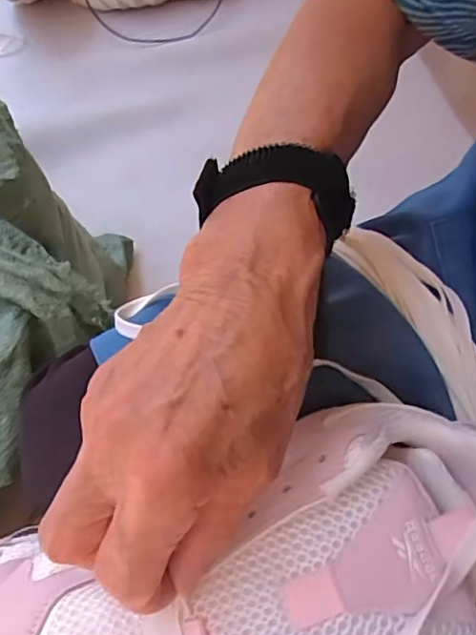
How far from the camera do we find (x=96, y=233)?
0.92 meters

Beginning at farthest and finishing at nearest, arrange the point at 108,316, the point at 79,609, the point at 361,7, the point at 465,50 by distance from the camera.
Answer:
the point at 108,316 > the point at 465,50 > the point at 361,7 > the point at 79,609

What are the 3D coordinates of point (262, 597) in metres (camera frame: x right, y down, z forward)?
(0.008, 0.102, 0.217)

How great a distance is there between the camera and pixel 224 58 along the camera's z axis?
3.578ft

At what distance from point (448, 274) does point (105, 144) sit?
2.559 feet

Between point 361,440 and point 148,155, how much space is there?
2.737 ft

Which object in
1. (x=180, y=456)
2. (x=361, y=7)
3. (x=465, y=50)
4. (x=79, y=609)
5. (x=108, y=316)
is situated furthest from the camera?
(x=108, y=316)

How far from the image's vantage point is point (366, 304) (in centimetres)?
31.2

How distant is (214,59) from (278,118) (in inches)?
37.44

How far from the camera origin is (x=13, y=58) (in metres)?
1.14

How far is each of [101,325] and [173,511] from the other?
317 mm

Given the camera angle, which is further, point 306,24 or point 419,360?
point 419,360

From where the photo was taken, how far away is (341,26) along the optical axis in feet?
0.85

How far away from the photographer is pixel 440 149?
1.02m

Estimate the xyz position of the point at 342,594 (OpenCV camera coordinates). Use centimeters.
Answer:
(3.7, 10.0, 21.6)

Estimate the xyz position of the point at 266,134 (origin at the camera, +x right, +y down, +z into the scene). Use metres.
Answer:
(0.011, -0.076, 0.235)

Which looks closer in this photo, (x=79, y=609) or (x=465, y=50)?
(x=79, y=609)

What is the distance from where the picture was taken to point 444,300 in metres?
0.34

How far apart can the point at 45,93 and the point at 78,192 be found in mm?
285

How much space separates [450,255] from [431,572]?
0.19 metres

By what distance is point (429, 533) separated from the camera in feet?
0.75

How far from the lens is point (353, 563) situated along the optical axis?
0.721ft

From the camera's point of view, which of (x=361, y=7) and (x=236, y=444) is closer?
(x=236, y=444)
